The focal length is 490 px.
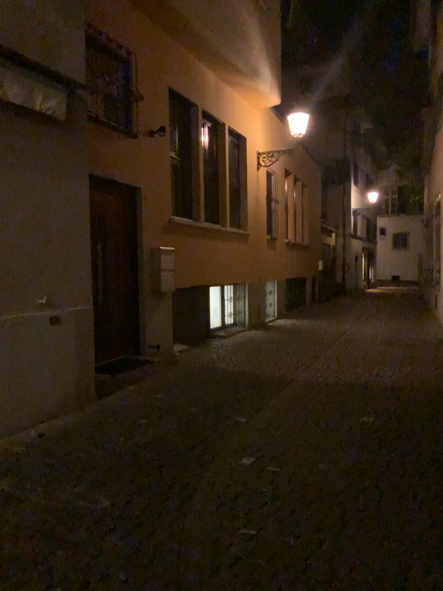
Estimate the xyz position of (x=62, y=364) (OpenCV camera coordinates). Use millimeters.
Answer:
(-1483, 710, 4590)

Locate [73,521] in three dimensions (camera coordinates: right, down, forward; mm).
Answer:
(-829, 1314, 2766)

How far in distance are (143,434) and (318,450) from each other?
1448 millimetres

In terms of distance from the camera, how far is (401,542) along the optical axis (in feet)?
8.37

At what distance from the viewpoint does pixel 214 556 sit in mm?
2475

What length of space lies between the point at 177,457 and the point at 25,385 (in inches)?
59.2

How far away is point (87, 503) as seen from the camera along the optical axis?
2.96m

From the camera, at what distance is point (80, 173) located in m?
4.80

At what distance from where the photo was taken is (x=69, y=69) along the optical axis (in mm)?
4551

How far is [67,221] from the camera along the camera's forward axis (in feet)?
15.2

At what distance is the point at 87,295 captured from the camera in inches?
196

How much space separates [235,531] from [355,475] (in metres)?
1.03

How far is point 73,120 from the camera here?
182 inches

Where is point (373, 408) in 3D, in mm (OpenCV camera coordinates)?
(1456, 1136, 4652)

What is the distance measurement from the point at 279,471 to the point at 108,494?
1169 mm

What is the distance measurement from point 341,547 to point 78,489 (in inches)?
64.8

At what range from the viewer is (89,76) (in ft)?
16.2

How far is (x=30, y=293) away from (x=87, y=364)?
1.08 metres
